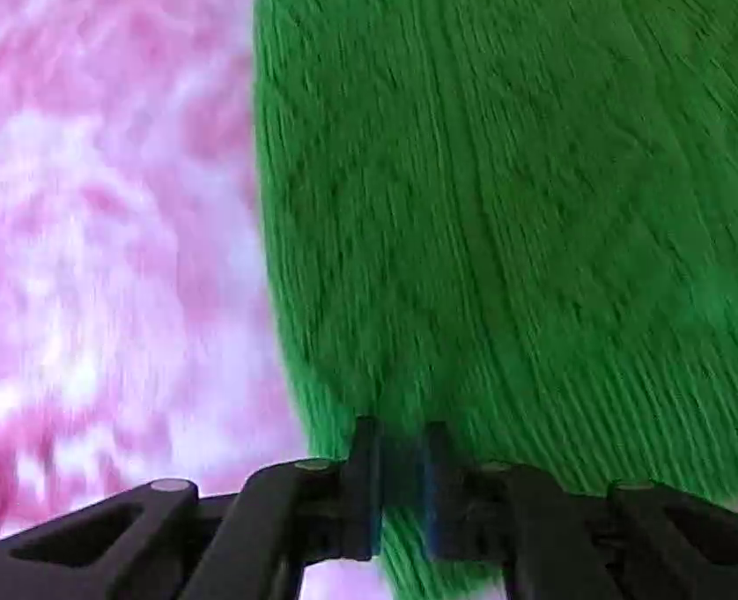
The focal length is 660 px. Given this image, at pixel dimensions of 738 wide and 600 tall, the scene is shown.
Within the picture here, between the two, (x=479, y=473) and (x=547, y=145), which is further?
(x=547, y=145)

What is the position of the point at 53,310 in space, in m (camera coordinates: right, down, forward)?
(-0.096, 0.004, 0.185)

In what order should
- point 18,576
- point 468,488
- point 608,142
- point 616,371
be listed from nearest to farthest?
point 18,576 < point 468,488 < point 616,371 < point 608,142

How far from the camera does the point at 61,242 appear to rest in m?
0.194

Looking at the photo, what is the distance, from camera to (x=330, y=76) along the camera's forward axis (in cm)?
20.2

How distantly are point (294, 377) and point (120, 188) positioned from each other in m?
0.088

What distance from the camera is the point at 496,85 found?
0.638ft

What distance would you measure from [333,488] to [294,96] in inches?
5.34

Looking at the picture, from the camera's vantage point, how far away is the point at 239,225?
19.1 centimetres

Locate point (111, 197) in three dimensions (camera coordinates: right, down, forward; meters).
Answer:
(-0.083, -0.032, 0.199)

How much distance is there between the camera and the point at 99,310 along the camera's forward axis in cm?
18.4

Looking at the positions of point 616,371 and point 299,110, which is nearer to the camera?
point 616,371

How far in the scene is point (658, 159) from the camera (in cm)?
17.9

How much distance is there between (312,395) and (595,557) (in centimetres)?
10.1

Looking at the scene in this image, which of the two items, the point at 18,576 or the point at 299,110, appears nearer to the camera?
the point at 18,576

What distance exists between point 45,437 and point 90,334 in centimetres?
3.3

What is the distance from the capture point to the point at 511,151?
18.5 centimetres

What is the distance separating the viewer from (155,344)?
0.179 meters

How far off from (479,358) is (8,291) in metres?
0.146

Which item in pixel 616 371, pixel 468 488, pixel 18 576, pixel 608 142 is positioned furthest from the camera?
pixel 608 142

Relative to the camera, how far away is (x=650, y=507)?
0.086m

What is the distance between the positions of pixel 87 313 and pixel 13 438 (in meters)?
0.044

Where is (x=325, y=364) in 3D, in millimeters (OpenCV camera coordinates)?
(-11, 16, 167)
